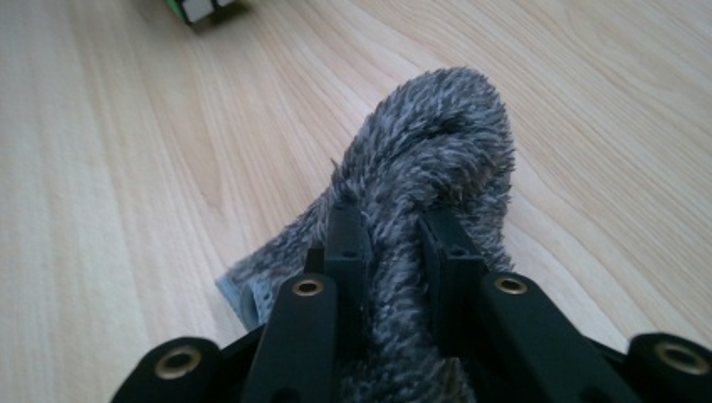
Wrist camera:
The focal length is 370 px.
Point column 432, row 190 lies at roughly 3.7 in from the camera.
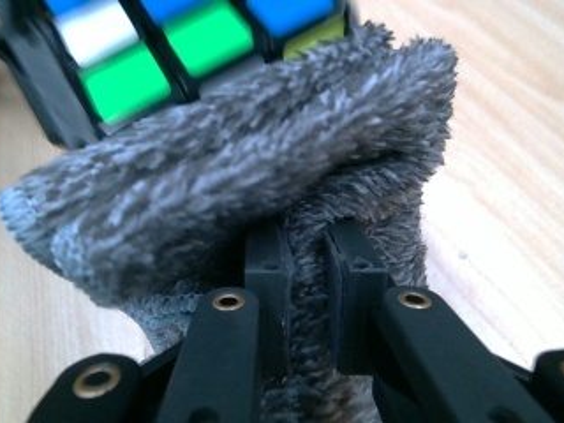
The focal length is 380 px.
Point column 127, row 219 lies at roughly 2.7 in from the camera.
